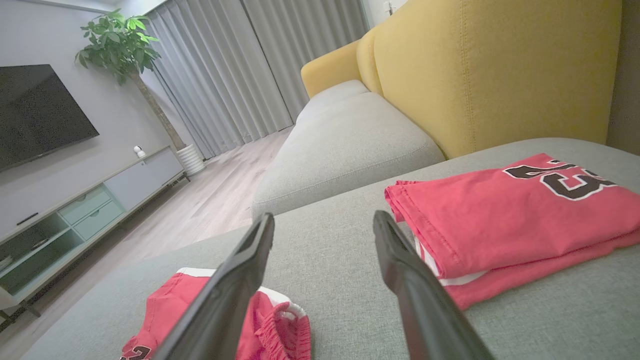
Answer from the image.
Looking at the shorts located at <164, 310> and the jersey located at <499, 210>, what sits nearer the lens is the jersey.
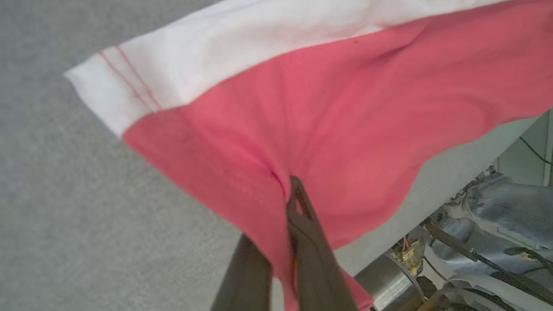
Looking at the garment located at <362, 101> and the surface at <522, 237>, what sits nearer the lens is the garment located at <362, 101>.
